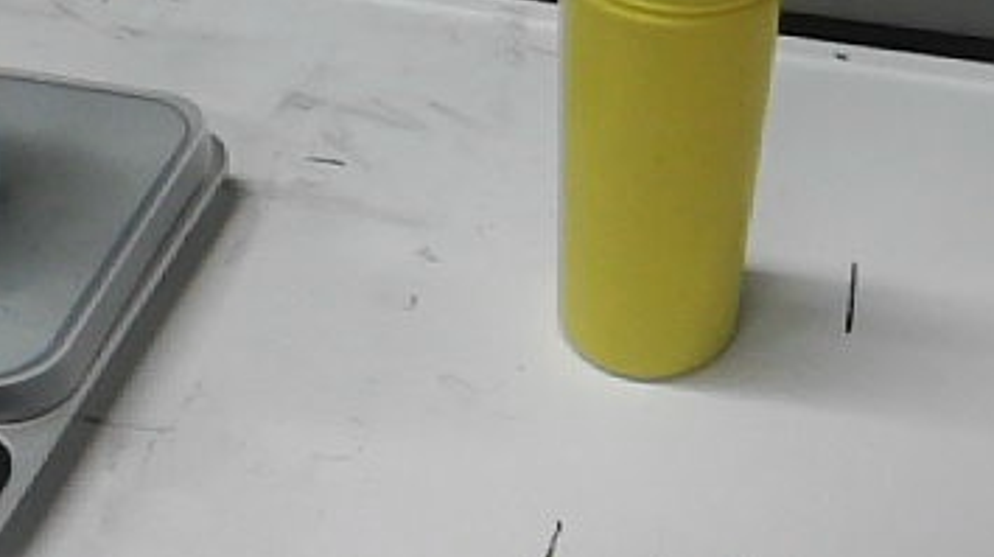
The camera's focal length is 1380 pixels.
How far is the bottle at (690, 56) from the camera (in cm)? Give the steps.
True span ≈ 5.8 cm
Edge pixels: (561, 50), (771, 61)
Span in the image = sqrt((771 - 561)^2 + (61 - 50)^2) = 210 px
Distance from the camera = focal length * true span / span in the image = 1380 * 5.8 / 210 = 38.1 cm
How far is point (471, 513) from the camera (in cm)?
42.1
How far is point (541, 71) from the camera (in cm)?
58.0
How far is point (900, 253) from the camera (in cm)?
51.8
